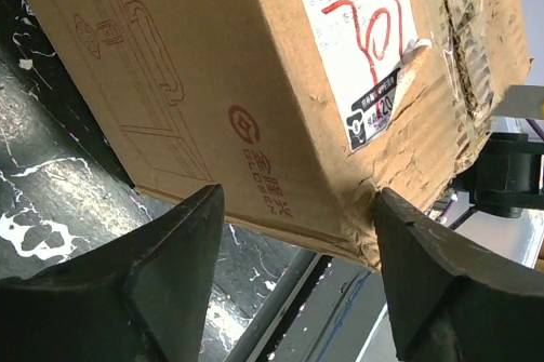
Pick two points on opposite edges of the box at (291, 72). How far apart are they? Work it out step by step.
Real size ≈ 25.6 cm
Endpoints: (69, 72), (527, 72)
Apparent size = 527 − 69 = 458 px
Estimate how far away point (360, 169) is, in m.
0.142
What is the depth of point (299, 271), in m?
0.399
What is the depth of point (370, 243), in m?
0.147
